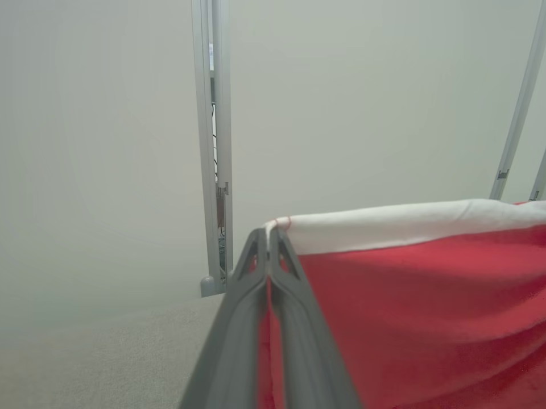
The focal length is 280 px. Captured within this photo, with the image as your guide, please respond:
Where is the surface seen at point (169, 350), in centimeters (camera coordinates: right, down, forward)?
(-13.6, 19.3, 35.7)

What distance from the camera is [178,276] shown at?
0.724 meters

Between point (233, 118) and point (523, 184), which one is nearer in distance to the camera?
point (233, 118)

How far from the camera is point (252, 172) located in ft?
2.356

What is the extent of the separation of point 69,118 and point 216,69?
31.3cm

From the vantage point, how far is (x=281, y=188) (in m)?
0.758

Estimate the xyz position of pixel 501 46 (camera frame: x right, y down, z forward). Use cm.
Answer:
(67.9, -47.1, 81.5)

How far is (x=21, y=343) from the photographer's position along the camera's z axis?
1.212ft

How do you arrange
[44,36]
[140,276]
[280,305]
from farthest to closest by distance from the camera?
[140,276] → [44,36] → [280,305]

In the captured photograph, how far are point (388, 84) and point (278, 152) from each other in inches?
13.92

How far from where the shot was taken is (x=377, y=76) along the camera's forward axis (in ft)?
2.421

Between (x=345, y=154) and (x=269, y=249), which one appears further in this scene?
(x=345, y=154)

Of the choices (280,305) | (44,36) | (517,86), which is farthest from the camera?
(517,86)

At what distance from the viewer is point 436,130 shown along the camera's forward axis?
854mm

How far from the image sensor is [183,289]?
0.742m

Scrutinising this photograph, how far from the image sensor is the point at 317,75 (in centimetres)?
69.0

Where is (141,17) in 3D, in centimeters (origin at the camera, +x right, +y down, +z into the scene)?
(-24.9, -35.5, 53.3)

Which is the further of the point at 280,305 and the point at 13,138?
the point at 13,138

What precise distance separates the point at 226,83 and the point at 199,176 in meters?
0.218

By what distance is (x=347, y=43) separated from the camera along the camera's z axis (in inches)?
27.01

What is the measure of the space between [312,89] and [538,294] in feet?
2.054

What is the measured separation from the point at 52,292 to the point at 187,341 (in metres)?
0.467

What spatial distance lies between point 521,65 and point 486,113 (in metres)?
0.180
